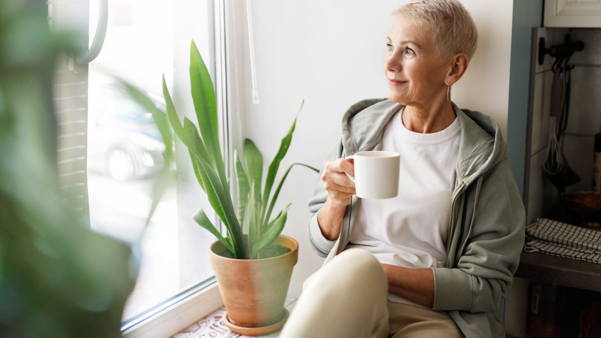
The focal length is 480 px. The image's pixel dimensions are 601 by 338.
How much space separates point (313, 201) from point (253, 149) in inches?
17.0

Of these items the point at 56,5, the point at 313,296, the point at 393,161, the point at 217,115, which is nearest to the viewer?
the point at 56,5

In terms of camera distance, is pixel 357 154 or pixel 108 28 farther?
pixel 108 28

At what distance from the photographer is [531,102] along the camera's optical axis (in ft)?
5.75

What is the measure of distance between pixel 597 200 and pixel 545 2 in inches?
30.4

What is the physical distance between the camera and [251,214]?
1.79 m

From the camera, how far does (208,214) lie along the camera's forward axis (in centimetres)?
205

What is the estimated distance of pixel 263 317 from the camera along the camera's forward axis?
5.82 ft

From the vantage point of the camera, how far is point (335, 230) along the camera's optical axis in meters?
1.48

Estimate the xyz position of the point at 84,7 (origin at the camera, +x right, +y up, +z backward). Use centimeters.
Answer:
(-11, 8, -25)

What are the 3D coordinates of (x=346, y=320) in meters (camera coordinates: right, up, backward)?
(0.07, -0.24, -0.76)

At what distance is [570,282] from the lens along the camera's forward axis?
147cm

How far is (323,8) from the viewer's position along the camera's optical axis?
1812mm

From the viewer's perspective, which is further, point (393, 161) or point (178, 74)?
point (178, 74)

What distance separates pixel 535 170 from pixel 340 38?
2.97ft

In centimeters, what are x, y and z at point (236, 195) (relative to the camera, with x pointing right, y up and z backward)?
(-28, -11, -210)

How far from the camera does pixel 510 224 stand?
1362 millimetres

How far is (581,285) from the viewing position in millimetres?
1456

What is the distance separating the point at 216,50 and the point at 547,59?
4.38 ft

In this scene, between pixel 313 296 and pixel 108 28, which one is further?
pixel 108 28

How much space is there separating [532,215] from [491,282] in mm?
637

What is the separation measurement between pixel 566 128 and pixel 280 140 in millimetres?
1272

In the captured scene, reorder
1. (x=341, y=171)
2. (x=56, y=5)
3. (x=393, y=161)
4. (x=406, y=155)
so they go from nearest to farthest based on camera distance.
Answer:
(x=56, y=5) < (x=393, y=161) < (x=341, y=171) < (x=406, y=155)
